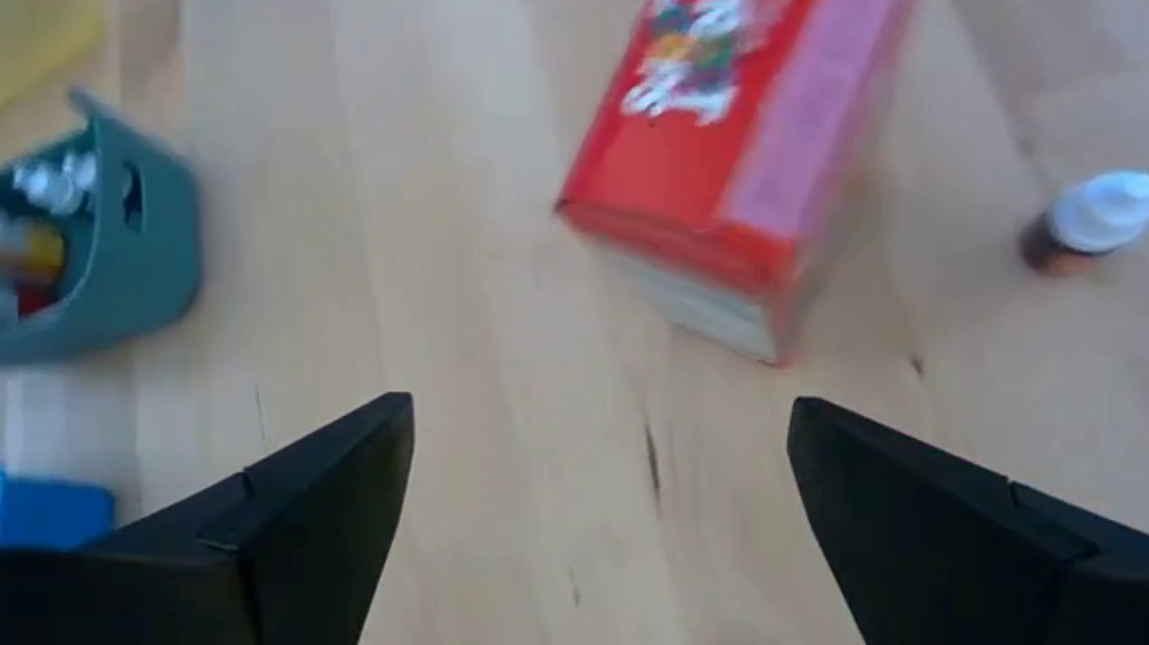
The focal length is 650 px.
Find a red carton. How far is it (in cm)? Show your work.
Location: (704, 185)
Opposite edges: (620, 65), (848, 154)
Span in pixels = √((848 - 620)² + (154 - 65)²) = 245 px
True span ≈ 4.2 cm
Distance = focal length · true span / span in pixels = 650 · 4.2 / 245 = 11.1 cm
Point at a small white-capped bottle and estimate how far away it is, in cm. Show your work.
Location: (1101, 213)
Opposite edges: (1074, 187), (1108, 251)
Span in pixels = √((1108 - 1074)² + (251 - 187)²) = 72 px
True span ≈ 1.8 cm
Distance = focal length · true span / span in pixels = 650 · 1.8 / 72 = 16.2 cm
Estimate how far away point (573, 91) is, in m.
0.259
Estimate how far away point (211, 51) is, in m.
0.340
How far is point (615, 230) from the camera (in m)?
0.118
